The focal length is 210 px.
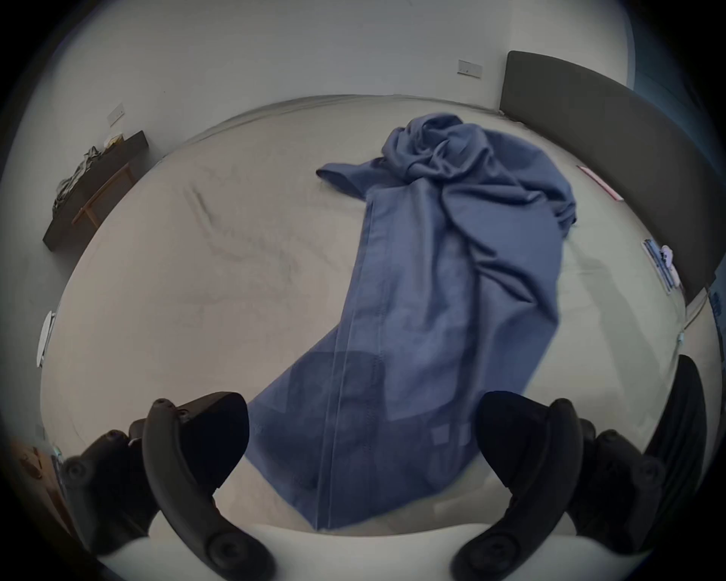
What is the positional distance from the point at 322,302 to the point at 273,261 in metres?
0.062

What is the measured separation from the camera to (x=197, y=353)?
123 millimetres

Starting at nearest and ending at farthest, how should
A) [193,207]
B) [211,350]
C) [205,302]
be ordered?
[211,350] < [205,302] < [193,207]

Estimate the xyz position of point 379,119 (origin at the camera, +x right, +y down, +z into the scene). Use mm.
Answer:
(43, -450, 445)

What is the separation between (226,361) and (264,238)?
0.116 metres

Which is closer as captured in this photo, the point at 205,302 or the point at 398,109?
the point at 205,302

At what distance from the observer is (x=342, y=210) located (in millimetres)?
204

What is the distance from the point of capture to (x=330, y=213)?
203 mm

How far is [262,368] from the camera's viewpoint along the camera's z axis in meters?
0.119

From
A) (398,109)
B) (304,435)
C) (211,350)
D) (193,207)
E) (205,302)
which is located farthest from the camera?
(398,109)

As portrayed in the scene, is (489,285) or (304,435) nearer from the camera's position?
(304,435)

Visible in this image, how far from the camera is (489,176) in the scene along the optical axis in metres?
0.165

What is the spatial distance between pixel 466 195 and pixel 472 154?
0.047 meters

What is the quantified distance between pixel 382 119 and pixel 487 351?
23.30 inches

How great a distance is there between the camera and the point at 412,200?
0.561ft

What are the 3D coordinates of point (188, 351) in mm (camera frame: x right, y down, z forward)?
(-132, 46, 124)

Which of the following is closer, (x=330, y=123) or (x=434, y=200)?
(x=434, y=200)

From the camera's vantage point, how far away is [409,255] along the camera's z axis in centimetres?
14.6

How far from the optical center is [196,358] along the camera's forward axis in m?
0.121

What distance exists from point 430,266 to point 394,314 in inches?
1.55

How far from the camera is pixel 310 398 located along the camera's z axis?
0.106m

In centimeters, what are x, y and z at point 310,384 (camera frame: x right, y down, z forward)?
(-3.0, 5.2, 11.1)

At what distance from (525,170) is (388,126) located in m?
0.362
